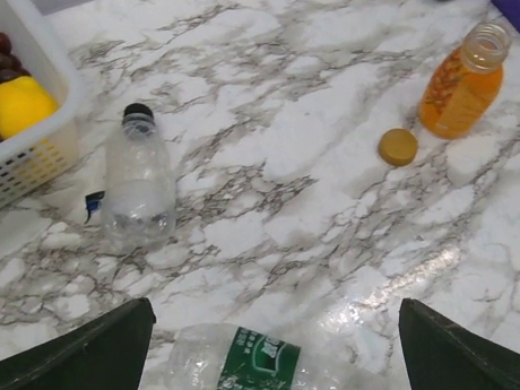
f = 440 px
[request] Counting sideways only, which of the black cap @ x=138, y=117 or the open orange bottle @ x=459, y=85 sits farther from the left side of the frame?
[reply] The open orange bottle.
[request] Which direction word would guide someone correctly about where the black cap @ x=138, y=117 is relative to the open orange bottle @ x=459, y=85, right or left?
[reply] Left.
